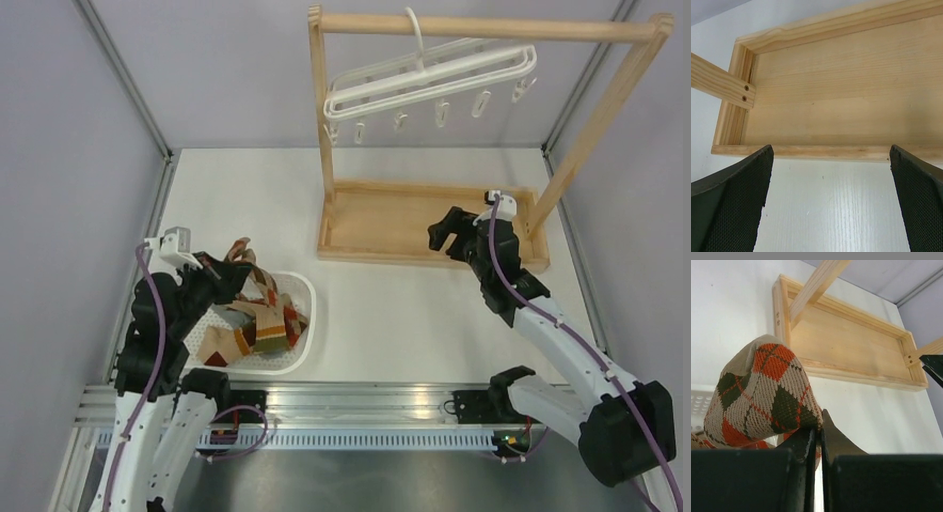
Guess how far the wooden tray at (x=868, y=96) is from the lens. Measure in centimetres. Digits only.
33.6
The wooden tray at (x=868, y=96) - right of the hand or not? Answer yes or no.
Yes.
